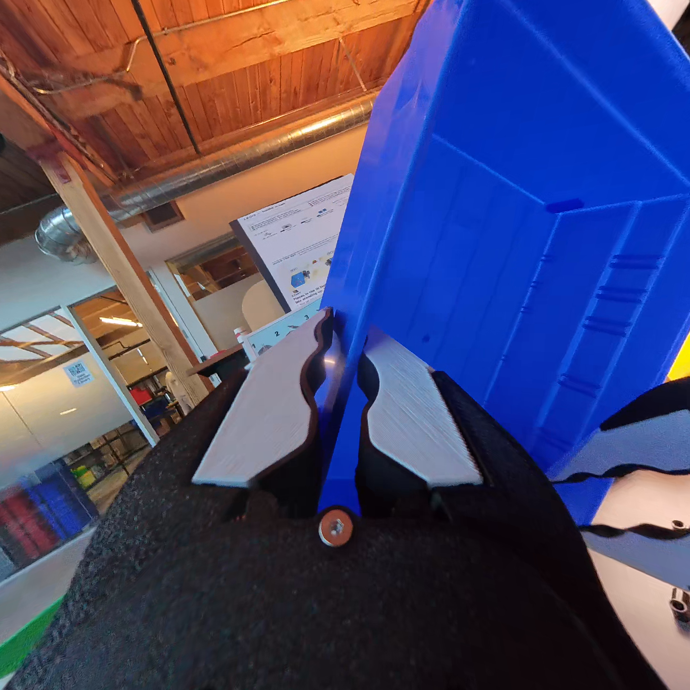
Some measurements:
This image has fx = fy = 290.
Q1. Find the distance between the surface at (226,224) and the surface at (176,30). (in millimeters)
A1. 1640 mm.

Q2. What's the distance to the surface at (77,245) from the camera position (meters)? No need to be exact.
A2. 2.81 m.

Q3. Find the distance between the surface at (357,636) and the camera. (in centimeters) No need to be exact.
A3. 4 cm.

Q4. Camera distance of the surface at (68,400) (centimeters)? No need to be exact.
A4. 327 cm.

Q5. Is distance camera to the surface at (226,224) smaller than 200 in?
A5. Yes.

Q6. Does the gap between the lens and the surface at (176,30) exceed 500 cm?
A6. No.

